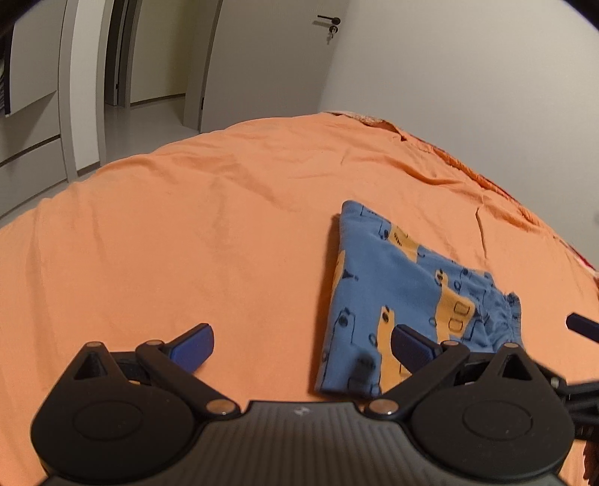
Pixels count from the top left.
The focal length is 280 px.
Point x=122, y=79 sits two hundred two centimetres from the camera.
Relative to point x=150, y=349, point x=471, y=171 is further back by fifty-nine centimetres.
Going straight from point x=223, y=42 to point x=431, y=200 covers one hundred eighty-three centimetres.
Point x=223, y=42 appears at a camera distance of one hundred thirty-nine centimetres.
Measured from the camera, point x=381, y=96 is one hundred forty-eight centimetres away.
